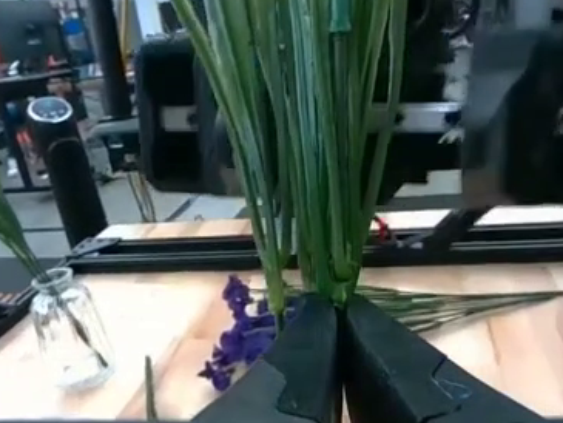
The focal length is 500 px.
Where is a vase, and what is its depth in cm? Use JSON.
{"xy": [74, 345], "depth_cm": 46.3}
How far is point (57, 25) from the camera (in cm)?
369.6
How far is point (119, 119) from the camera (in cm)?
103.8
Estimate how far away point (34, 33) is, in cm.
365.2
